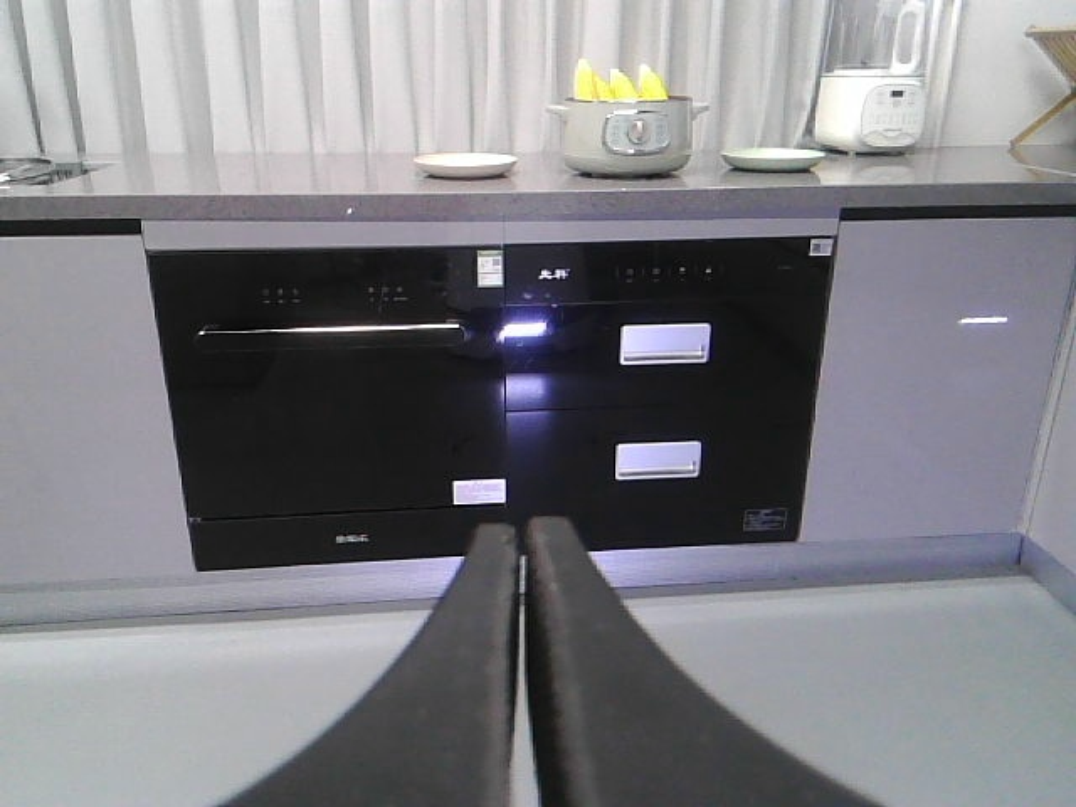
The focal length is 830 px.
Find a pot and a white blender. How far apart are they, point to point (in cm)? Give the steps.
Pot: at (614, 138), depth ≈ 155.3 cm
White blender: at (891, 110), depth ≈ 184.2 cm
Gap across the image ≈ 65.4 cm
Depth gap = 184.2 - 155.3 = 28.9 cm
Distance = √(gap across the image² + depth gap²) = √(65.4² + 28.9²) = 71.5 cm
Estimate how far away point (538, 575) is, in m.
0.097
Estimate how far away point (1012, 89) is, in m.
2.046
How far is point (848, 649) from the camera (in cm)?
152.8
